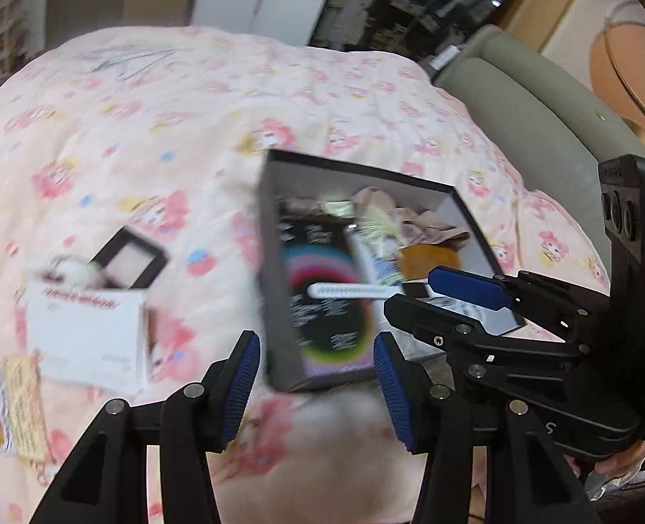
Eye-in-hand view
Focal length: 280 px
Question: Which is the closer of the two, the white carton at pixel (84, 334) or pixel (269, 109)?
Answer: the white carton at pixel (84, 334)

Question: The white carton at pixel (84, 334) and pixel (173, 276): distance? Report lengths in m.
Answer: 0.115 m

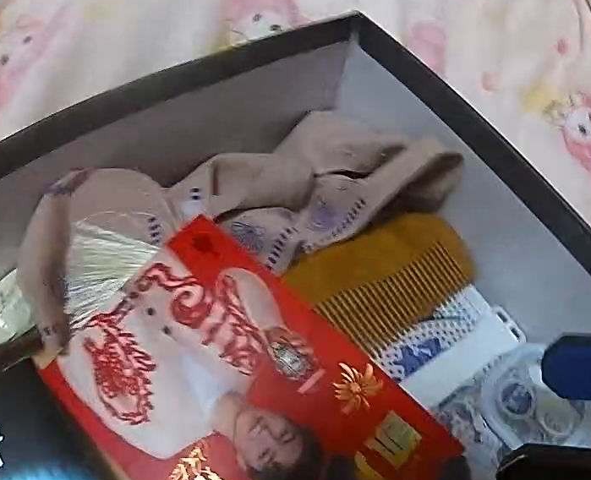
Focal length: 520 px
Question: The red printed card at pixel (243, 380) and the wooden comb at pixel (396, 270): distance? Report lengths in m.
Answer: 0.083 m

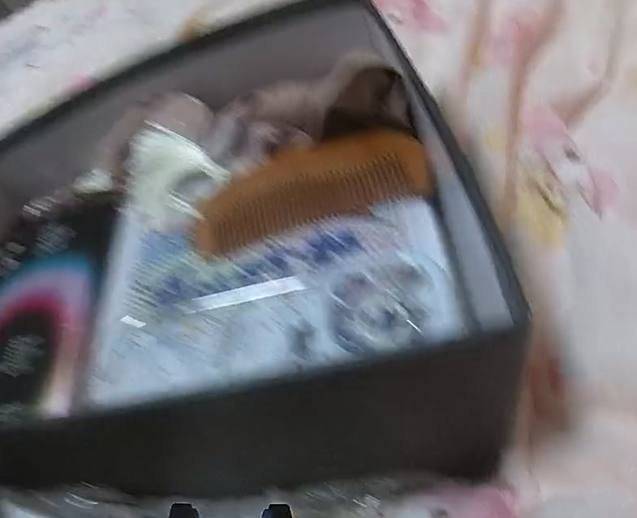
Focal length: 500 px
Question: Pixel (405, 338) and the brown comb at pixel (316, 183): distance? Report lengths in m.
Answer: 0.095 m

